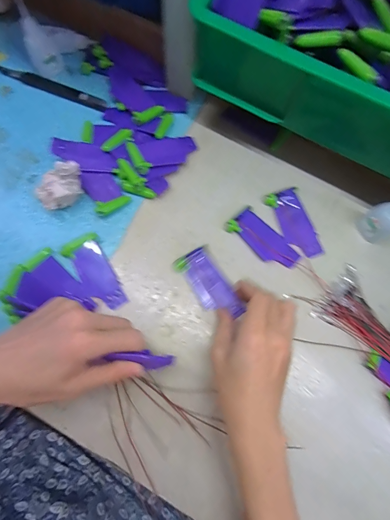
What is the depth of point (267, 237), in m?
0.333
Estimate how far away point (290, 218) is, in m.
0.340
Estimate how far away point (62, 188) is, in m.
0.301
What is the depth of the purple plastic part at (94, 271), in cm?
31.7
